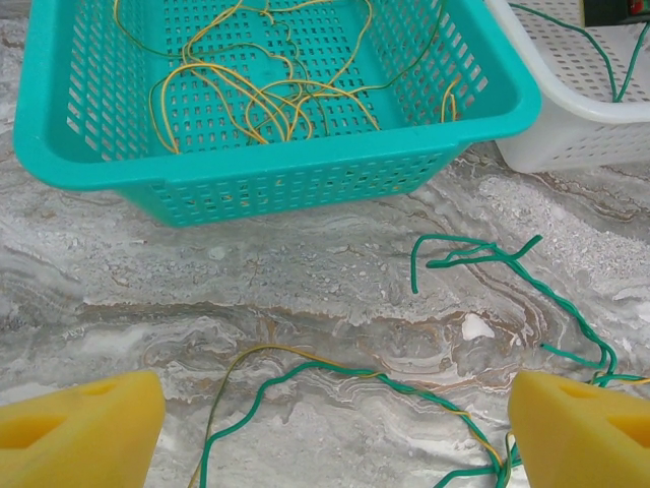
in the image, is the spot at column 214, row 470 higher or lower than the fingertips Lower
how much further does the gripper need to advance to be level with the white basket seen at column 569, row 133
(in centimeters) 19.1 cm
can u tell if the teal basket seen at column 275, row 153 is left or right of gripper Left
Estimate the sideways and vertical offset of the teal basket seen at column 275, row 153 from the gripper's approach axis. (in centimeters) Left by 2.7 cm and up by 3.1 cm
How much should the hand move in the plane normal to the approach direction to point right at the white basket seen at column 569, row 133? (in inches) Right by 5.9 in and up by 1.1 in
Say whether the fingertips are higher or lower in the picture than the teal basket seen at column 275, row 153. Lower
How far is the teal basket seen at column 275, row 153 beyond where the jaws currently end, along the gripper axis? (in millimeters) 112 mm
